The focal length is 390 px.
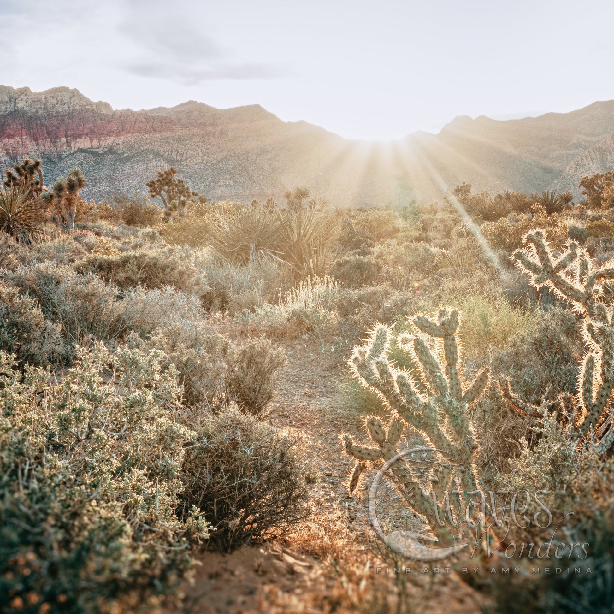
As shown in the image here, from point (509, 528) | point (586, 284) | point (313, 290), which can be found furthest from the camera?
point (313, 290)

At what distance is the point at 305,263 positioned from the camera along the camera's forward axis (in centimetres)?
1088

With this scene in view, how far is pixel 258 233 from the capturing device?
11.0 m

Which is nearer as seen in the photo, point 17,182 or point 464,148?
point 17,182

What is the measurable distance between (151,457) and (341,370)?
3.50m

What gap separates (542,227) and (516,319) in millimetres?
5874

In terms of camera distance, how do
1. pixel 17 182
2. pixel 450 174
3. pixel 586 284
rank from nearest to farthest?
pixel 586 284 < pixel 17 182 < pixel 450 174

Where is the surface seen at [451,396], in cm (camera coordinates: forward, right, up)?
(269, 101, -63)

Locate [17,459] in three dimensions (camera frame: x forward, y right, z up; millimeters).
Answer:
(1388, -1042, -547)

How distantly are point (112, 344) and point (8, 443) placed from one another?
3.62 metres

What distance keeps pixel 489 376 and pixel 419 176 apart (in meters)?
71.6

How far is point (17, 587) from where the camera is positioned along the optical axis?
0.76 meters

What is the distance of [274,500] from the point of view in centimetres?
262

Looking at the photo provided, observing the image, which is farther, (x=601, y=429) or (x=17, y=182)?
(x=17, y=182)

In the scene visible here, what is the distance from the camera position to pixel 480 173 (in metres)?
67.6

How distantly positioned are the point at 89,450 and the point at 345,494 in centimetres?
210

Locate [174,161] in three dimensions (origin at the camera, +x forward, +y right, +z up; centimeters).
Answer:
(6956, -2380, 2624)

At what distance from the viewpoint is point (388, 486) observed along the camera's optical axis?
323 cm

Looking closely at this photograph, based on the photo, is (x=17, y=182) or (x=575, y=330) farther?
(x=17, y=182)

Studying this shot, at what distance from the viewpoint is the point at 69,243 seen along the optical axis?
10250 millimetres

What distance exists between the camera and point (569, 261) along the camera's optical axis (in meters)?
3.46

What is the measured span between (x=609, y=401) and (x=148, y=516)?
9.88 feet

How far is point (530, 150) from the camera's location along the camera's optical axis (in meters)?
77.6
